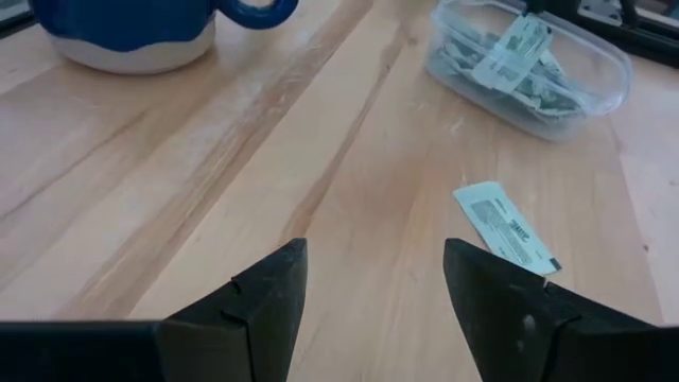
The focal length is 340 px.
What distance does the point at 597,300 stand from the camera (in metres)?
0.18

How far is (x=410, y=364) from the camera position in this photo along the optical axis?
140 millimetres

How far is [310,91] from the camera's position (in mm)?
239

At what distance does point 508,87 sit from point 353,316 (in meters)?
0.20

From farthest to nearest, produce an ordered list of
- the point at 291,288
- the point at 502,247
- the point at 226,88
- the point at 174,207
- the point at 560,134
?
the point at 560,134 > the point at 226,88 > the point at 502,247 > the point at 174,207 > the point at 291,288

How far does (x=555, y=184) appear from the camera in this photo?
0.743 feet

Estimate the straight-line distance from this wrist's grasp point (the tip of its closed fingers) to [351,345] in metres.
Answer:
0.05

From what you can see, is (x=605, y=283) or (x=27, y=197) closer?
(x=27, y=197)

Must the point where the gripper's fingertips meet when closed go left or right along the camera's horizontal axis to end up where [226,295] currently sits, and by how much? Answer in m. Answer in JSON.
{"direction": "left", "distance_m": 0.033}

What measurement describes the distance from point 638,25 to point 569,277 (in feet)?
1.23

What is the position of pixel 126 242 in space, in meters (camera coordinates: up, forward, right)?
(-0.022, 0.150, -0.094)

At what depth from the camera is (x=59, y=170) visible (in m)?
0.17

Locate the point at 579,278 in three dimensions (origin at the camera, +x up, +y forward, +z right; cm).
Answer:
(-4.6, 18.2, 12.8)

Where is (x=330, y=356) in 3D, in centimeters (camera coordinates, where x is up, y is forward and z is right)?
(-6.5, 13.7, -0.4)

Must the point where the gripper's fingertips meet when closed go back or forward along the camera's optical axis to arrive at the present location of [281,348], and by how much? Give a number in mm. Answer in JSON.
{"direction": "back", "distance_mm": 30}

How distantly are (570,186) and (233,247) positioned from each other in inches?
8.50

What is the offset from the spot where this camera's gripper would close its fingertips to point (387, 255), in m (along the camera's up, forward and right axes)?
(-0.012, 0.061, 0.013)

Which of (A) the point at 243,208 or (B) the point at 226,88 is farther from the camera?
(B) the point at 226,88

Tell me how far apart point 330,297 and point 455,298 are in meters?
0.07

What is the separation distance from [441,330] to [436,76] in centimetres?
20.1

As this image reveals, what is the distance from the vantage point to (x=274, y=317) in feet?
0.24

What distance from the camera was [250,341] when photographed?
0.196 feet

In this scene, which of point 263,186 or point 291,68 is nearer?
point 263,186

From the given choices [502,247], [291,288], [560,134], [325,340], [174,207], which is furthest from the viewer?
[560,134]

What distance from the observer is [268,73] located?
243mm

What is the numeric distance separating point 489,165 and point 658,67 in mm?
322

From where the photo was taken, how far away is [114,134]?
0.607ft
